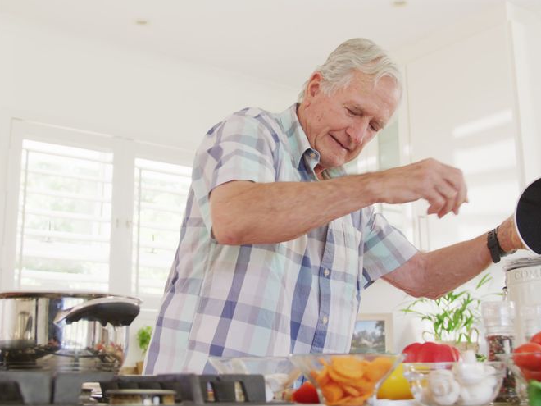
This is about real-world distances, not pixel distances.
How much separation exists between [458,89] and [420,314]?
124 cm

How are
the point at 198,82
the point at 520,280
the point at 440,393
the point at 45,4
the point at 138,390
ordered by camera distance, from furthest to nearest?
the point at 198,82, the point at 45,4, the point at 520,280, the point at 440,393, the point at 138,390

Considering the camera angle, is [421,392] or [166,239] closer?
[421,392]

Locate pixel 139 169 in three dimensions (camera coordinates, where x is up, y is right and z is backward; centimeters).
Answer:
(19, -73, -426)

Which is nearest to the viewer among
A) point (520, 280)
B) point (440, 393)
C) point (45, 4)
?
point (440, 393)

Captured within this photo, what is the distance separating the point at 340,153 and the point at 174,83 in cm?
298

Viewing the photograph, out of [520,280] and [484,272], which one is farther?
[484,272]

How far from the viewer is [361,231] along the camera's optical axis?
1.73 metres

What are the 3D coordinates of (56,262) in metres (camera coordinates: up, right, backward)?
(-0.30, -1.08, -3.84)

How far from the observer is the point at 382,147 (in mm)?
4800

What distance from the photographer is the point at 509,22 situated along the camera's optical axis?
396 cm

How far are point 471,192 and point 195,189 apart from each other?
2.87 meters

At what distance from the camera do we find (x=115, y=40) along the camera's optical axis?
4.26 meters

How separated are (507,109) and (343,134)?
8.24 feet

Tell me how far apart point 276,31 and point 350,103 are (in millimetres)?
2693

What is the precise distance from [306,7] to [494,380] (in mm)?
3253

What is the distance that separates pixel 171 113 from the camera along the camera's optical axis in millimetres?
4459

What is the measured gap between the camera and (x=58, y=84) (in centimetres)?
406

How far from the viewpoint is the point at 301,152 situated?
162cm

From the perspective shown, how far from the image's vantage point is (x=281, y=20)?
407cm

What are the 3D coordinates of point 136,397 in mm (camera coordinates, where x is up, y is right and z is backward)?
(-187, -129, -733)

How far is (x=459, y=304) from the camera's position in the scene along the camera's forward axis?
4127 mm

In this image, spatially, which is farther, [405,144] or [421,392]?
[405,144]
